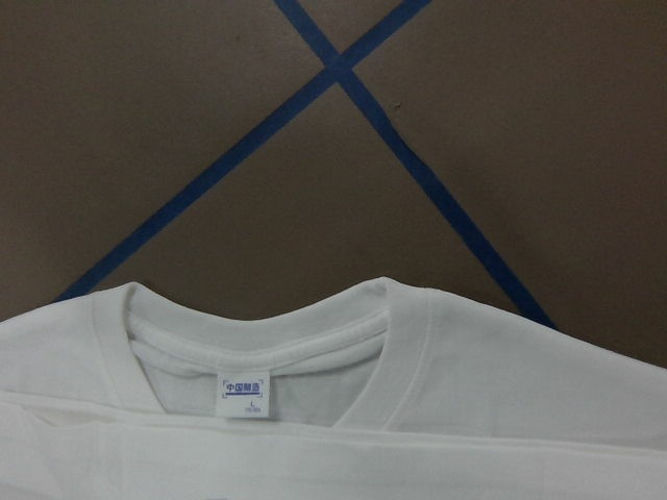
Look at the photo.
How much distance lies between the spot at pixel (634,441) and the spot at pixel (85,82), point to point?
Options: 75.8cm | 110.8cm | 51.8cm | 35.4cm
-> 35.4cm
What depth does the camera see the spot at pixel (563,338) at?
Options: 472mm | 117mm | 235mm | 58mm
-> 235mm
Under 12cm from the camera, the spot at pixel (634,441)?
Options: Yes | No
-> No
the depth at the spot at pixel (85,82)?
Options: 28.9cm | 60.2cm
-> 28.9cm
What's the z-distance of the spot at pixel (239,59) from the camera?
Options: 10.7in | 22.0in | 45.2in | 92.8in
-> 10.7in
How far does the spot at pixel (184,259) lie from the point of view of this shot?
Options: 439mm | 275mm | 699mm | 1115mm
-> 275mm
